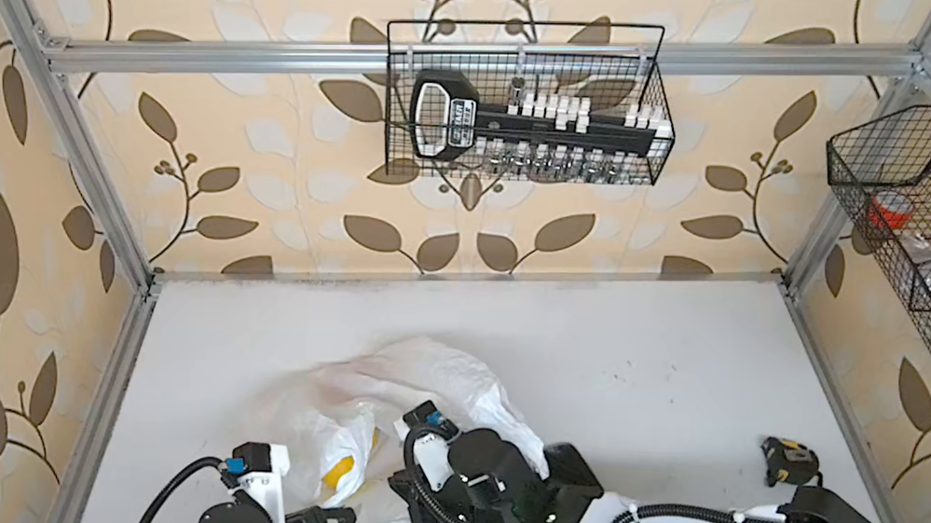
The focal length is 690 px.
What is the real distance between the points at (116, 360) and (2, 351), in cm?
31.5
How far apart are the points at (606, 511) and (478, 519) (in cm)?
14.4
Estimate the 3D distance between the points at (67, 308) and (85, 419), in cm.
18.3
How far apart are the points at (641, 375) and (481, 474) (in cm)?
54.2
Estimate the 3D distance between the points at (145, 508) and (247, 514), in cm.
18.8
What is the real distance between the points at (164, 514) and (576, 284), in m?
0.806
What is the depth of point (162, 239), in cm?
121.6
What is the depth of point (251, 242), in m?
1.211
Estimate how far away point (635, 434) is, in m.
1.090
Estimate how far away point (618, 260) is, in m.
1.242
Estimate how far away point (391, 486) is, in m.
0.833
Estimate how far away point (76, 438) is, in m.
1.086
